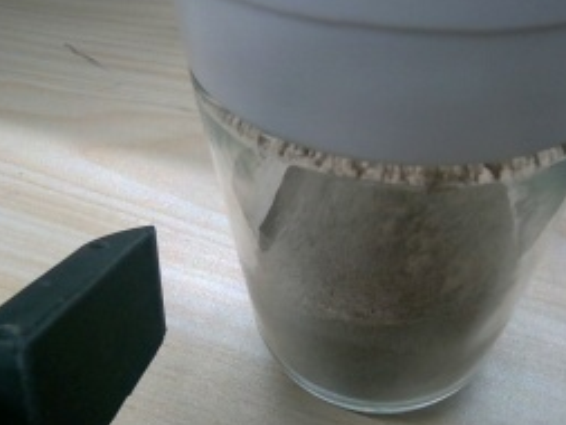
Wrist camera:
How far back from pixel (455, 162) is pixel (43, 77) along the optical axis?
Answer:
7.4 inches
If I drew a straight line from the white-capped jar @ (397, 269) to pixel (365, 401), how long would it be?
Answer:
2.3 inches
